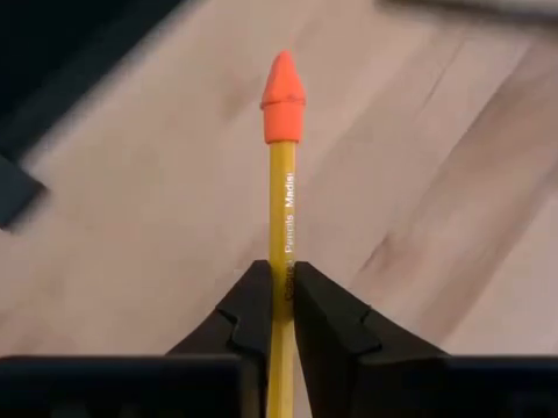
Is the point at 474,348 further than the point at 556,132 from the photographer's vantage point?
No

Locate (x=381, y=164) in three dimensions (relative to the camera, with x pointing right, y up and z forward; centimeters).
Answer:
(4.9, 2.1, 18.5)

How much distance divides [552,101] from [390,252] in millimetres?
120

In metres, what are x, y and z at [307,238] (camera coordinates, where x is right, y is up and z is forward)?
(0.012, -0.013, 0.173)

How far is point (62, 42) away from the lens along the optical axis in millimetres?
174

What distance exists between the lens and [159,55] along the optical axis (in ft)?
0.588

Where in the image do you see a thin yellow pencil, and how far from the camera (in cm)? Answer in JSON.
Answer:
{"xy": [283, 199], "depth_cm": 9.9}

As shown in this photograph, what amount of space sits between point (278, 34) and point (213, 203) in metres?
0.092

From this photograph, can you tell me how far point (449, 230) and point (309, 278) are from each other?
11.4cm

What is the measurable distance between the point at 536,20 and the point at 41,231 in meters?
0.270

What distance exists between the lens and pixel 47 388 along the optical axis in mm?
34

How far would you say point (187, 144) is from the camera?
0.569ft

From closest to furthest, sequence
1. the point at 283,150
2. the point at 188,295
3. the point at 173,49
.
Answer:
1. the point at 283,150
2. the point at 188,295
3. the point at 173,49

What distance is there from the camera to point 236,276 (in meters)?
0.165

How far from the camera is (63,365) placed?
34 millimetres

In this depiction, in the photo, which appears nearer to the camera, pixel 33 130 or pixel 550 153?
pixel 33 130

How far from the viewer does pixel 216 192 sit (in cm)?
17.1

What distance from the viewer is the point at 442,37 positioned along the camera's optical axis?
0.203 m
